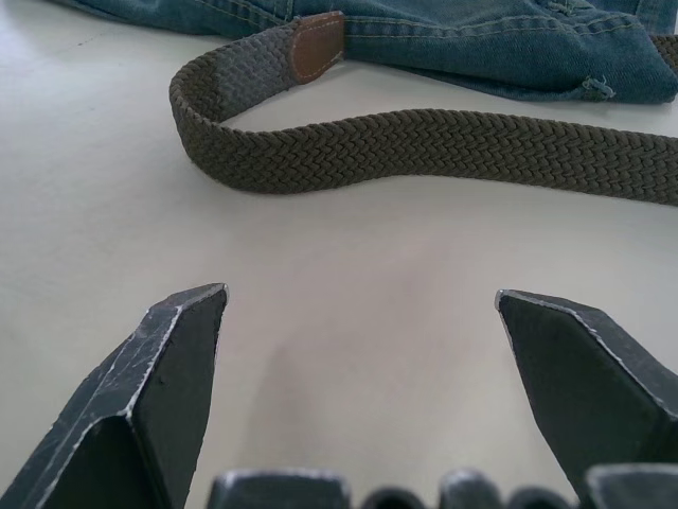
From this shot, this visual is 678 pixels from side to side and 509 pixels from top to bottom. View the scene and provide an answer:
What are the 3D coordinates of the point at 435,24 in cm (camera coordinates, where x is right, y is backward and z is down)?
(5.5, -23.4, -12.7)

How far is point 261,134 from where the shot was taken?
159mm

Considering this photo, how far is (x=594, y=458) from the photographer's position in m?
0.070

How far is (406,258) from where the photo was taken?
0.154 metres

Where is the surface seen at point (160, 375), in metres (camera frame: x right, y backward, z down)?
(-0.028, -0.064, 0.019)

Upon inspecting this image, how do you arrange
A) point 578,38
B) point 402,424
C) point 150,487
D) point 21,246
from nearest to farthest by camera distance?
1. point 150,487
2. point 402,424
3. point 21,246
4. point 578,38

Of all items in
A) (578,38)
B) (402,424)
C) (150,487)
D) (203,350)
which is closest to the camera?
(150,487)

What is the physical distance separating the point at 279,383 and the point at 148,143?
5.16 inches

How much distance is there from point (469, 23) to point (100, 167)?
8.12 inches

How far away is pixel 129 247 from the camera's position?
151 millimetres

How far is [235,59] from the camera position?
0.638 feet

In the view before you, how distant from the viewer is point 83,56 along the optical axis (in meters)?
0.236

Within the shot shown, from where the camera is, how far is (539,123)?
0.172 m

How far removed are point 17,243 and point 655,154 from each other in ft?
0.824

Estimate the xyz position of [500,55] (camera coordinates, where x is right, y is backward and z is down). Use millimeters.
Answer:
(88, -226, -106)

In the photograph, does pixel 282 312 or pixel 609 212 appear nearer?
pixel 282 312

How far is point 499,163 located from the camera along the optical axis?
180 mm

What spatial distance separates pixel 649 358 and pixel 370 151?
0.419 feet

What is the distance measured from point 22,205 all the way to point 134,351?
0.137 metres

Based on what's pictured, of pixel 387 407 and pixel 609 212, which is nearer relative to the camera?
pixel 387 407

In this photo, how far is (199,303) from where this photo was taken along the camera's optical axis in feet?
0.273

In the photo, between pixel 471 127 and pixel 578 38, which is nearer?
pixel 471 127

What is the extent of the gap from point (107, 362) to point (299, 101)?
0.587 ft
